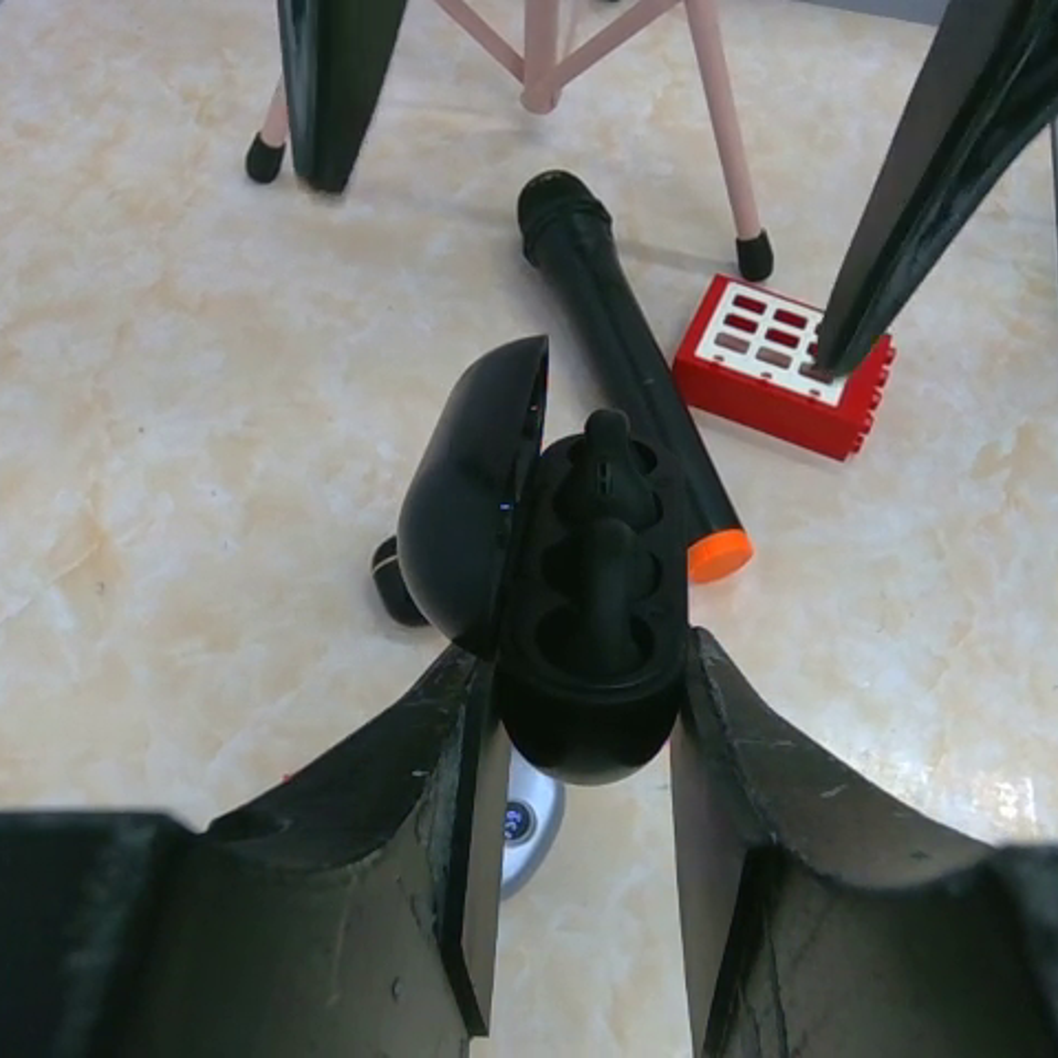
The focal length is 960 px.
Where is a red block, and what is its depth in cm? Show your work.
Location: (748, 380)
Edges: (686, 332), (878, 403)
Apparent span = √((878 − 686)² + (403 − 332)²) = 205 px
Actual span ≈ 10.0 cm
Distance from the camera = focal length × actual span ÷ apparent span = 960 × 10.0 ÷ 205 = 46.8 cm
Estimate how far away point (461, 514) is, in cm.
11.5
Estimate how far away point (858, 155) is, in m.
0.601
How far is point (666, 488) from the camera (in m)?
0.145
